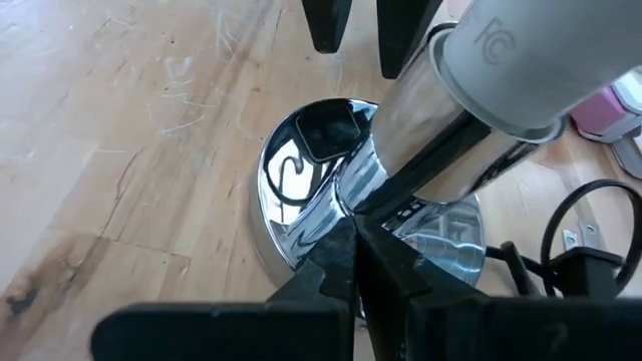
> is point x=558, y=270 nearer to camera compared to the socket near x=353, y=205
no
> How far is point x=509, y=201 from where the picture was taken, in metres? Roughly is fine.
0.19
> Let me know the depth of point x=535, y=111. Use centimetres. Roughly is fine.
7
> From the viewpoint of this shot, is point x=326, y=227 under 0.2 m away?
yes
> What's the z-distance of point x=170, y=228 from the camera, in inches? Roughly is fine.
4
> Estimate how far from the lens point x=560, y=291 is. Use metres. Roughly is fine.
0.14
